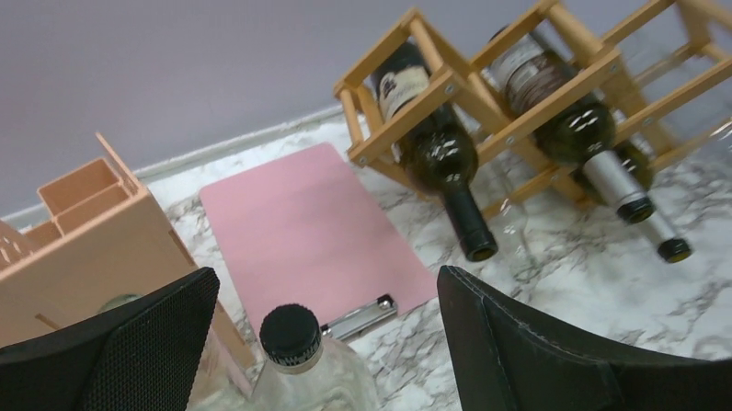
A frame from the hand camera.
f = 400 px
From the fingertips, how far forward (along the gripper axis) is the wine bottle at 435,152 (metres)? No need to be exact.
0.21 metres.

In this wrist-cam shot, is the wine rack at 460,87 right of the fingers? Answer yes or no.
Yes.

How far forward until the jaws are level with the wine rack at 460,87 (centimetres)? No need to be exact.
23 centimetres.

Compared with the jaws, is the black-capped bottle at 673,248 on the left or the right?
Right.

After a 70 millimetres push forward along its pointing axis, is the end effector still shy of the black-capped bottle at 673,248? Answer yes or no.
Yes.

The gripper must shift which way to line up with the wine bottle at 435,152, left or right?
Right.

